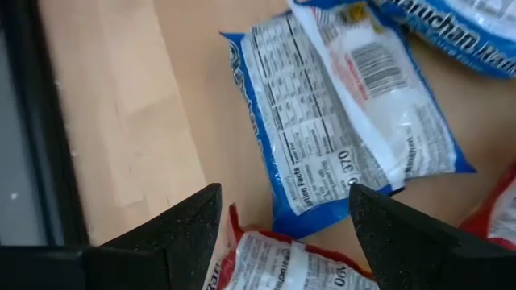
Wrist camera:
the blue packet @ [339, 138] left-right relation to gripper	Right
the red-edged packet @ [281, 262] from gripper fingertips	5.0 centimetres
wrist frame vert delta from the gripper axis to the blue packet @ [339, 138]	1.2 centimetres up
the blue packet @ [339, 138] forward offset from the jaw tips along the tool axis	3.9 centimetres
